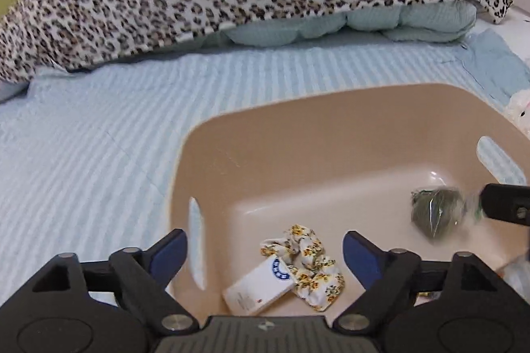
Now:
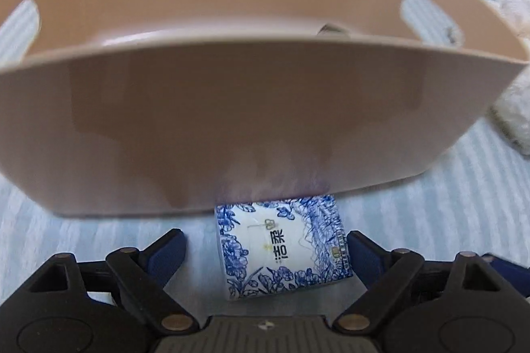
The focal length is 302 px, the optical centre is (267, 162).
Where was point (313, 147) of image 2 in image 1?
hidden
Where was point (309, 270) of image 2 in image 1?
out of view
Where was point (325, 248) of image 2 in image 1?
hidden
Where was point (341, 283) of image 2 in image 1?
out of view
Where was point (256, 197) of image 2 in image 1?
hidden
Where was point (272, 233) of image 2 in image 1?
hidden
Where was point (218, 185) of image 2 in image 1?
hidden
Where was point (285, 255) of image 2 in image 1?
out of view
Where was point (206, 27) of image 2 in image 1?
[329, 191]
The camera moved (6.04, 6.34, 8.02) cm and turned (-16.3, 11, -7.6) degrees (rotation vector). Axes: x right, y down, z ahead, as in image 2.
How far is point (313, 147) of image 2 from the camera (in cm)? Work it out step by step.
In image 1: hidden, so can't triangulate
Estimated depth ≈ 11.2 cm
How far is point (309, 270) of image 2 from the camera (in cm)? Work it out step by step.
In image 1: out of view, so can't triangulate
Estimated depth ≈ 13.2 cm
